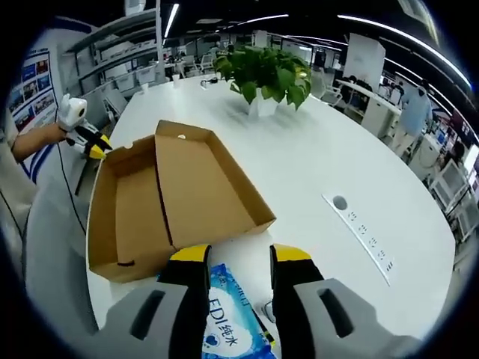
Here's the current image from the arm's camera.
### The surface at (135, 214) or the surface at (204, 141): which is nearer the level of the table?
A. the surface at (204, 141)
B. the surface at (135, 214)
B

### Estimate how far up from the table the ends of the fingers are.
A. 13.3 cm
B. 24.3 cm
A

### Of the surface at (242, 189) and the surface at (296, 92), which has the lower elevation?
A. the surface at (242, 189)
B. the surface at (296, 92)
A

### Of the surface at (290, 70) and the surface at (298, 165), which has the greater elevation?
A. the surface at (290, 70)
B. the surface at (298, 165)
A

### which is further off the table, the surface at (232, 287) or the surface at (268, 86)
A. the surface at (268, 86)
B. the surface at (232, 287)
A

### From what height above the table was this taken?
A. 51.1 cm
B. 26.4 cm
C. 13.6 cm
B

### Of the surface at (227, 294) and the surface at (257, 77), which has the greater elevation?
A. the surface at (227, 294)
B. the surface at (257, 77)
B

